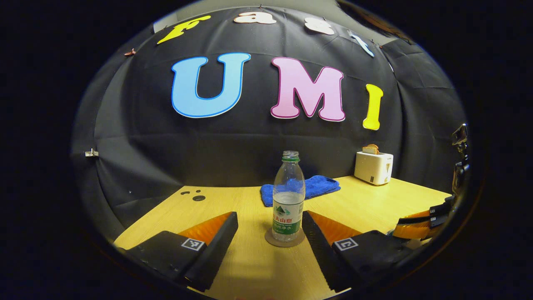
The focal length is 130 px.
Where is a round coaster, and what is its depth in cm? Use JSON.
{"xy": [280, 244], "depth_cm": 22.7}
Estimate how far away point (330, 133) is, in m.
0.562
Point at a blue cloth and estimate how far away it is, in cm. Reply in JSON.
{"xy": [321, 186], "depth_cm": 52.3}
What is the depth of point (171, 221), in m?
0.271
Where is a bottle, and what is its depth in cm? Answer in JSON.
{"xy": [289, 182], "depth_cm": 21.8}
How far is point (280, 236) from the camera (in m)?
0.237
